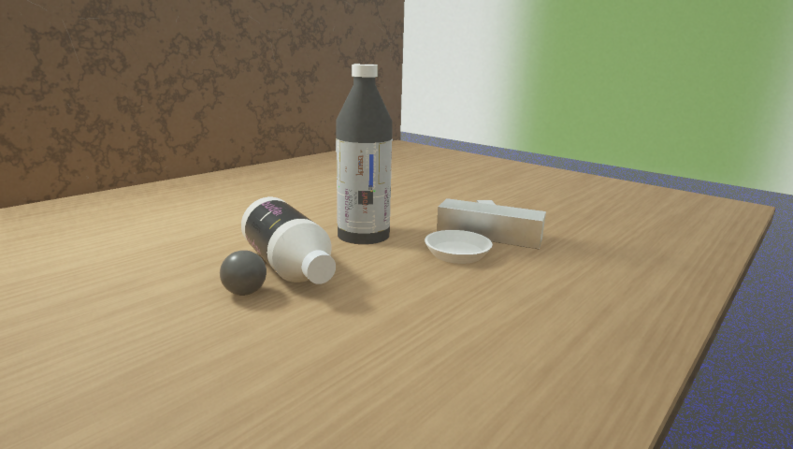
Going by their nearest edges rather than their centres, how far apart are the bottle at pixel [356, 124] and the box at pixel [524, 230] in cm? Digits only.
6.4
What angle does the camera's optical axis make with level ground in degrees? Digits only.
19
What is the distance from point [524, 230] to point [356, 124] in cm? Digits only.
24.5
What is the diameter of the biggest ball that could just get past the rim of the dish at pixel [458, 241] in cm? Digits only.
7.5
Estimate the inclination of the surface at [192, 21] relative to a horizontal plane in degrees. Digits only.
90
